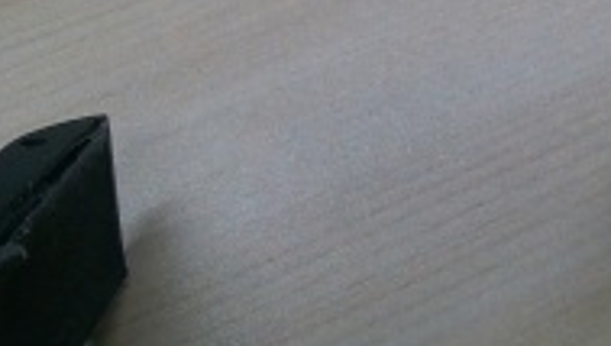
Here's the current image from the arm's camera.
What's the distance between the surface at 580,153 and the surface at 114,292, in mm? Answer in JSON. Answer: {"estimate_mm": 72}
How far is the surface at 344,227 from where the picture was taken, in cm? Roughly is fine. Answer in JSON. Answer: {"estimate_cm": 11}
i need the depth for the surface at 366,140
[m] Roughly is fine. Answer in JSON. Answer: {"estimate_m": 0.11}
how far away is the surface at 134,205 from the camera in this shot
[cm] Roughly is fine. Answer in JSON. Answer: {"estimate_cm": 11}
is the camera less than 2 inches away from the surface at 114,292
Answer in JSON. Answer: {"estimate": false}
